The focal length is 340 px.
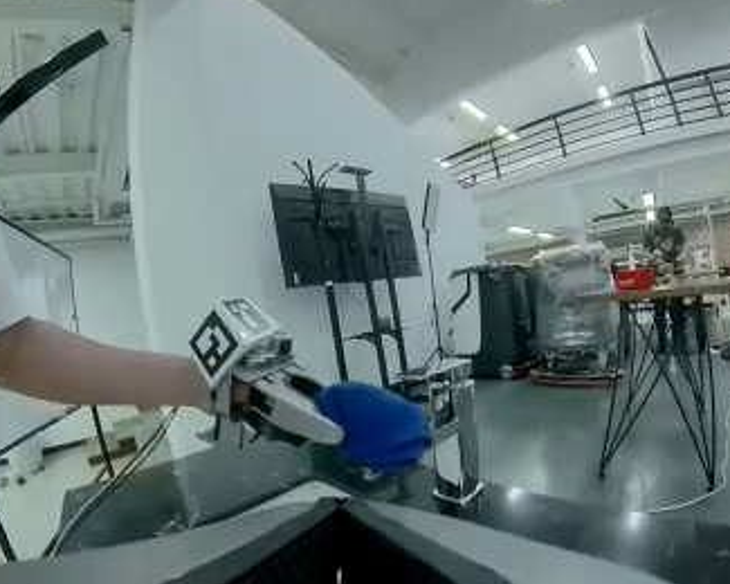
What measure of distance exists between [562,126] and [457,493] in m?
6.996

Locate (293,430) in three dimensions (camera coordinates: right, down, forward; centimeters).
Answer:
(-6.8, 13.2, 30.3)

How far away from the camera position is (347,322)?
2500mm

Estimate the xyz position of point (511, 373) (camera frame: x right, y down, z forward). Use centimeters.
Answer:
(130.3, 70.0, 285.0)

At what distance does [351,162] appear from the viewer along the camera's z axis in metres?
2.880

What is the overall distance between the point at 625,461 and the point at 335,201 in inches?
86.84

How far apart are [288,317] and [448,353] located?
1.708 metres

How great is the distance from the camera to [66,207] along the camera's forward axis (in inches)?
123.16

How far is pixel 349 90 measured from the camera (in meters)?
3.076

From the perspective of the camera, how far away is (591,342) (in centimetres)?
233.0

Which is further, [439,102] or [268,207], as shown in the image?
[439,102]

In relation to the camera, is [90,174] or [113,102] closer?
[113,102]

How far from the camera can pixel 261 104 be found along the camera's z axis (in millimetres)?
2342

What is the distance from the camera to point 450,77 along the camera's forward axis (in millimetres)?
6024

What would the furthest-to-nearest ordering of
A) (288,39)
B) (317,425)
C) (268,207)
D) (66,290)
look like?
1. (288,39)
2. (268,207)
3. (66,290)
4. (317,425)

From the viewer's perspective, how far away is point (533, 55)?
204.45 inches

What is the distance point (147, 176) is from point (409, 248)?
204.8cm

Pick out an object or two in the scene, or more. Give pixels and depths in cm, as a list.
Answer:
- faucet [461,430]: 36.2 cm
- cloth [380,425]: 28.5 cm
